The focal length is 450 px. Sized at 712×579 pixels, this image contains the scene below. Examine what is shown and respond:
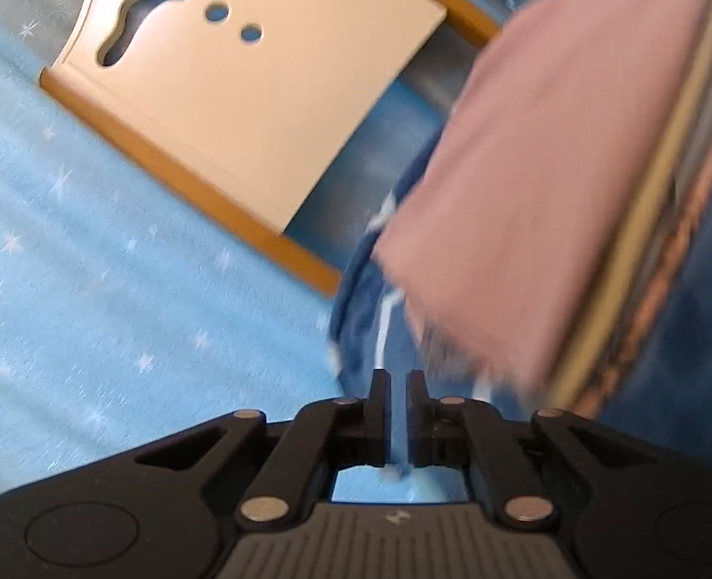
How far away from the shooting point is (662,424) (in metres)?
0.12

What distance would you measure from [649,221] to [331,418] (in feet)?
0.45

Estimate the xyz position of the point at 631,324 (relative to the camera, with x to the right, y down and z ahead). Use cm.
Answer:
(10.4, 1.4, 14.7)

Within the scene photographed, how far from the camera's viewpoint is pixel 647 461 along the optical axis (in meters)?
0.07

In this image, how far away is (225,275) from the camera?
42.2 centimetres

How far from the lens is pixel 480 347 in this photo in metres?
0.19

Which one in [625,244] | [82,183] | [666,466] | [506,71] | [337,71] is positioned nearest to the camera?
[666,466]

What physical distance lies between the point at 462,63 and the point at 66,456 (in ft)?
2.00

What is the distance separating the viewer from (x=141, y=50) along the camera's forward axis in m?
0.40

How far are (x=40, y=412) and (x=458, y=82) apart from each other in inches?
22.77

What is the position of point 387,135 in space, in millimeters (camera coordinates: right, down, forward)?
(34, -176, 496)

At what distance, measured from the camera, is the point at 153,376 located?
382 millimetres

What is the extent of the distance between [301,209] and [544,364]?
368 millimetres

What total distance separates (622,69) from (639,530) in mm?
199

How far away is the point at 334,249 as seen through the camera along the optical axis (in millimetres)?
494

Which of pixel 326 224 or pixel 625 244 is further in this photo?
pixel 326 224

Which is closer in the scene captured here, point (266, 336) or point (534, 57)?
point (534, 57)

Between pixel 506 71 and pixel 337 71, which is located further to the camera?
pixel 337 71

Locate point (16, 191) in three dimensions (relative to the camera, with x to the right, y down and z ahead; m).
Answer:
(-0.336, -0.089, 0.340)

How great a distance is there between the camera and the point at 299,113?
441 mm

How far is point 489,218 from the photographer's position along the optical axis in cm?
21.1

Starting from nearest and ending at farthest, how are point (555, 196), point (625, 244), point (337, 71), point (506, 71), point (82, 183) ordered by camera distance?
point (625, 244) < point (555, 196) < point (506, 71) < point (82, 183) < point (337, 71)

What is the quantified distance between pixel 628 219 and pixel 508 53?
6.97 inches
